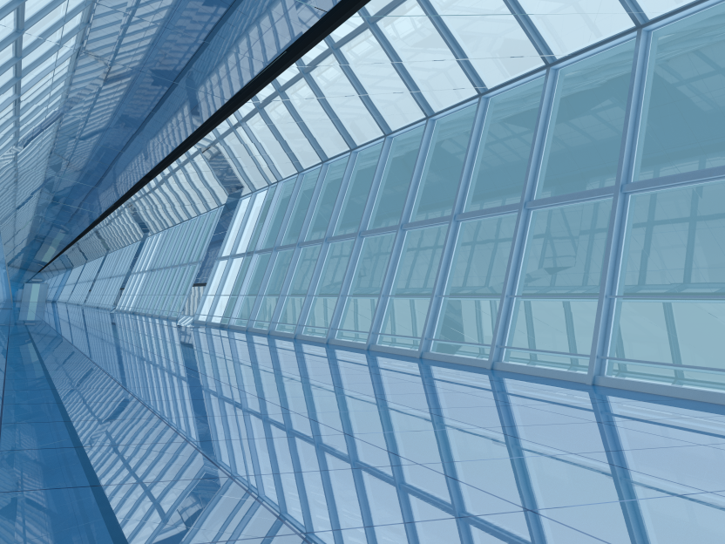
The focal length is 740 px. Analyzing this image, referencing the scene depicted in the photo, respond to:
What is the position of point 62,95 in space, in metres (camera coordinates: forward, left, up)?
(12.22, 5.09, 2.89)

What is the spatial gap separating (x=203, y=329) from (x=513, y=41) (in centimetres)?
1459

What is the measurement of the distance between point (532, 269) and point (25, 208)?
26743 millimetres

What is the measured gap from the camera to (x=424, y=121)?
50.2 feet

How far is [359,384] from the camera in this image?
8351 mm

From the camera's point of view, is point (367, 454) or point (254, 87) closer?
point (367, 454)

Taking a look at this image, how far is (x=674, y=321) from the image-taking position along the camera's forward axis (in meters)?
49.1

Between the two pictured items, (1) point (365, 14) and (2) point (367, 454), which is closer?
(2) point (367, 454)

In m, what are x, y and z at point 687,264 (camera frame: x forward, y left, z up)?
(49.87, -21.12, 0.56)

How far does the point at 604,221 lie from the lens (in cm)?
4721

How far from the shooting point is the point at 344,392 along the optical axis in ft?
24.7

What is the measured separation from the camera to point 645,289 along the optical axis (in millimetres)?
48292

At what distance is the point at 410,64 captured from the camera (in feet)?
32.1

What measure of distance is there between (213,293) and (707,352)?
37.2m

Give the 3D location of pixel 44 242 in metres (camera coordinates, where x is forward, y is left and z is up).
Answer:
(46.27, 19.29, 1.80)

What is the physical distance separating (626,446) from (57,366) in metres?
6.82

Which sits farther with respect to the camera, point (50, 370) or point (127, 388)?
point (50, 370)

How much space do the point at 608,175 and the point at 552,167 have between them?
4.70 metres

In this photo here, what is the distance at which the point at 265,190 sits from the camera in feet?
80.5

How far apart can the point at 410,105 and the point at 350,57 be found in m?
4.39

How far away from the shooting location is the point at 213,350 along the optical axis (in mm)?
13225

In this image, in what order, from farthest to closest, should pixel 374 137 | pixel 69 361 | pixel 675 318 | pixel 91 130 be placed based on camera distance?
pixel 675 318 > pixel 374 137 > pixel 91 130 > pixel 69 361

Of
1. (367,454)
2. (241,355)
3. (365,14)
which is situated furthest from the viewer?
(241,355)
